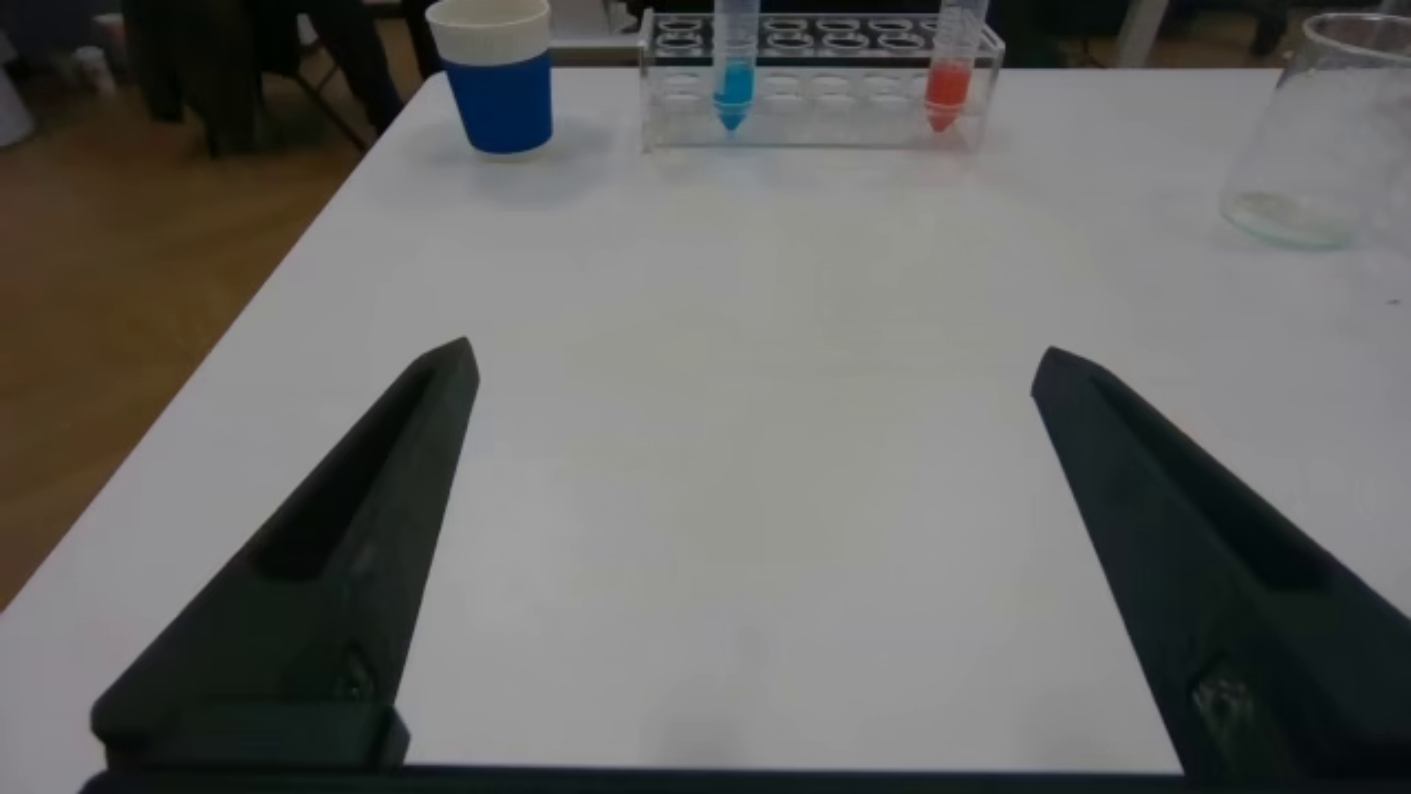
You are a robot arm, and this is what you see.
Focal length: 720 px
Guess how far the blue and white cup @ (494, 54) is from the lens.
Roughly 0.431 m.

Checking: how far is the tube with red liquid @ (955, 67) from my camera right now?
Roughly 0.464 m.

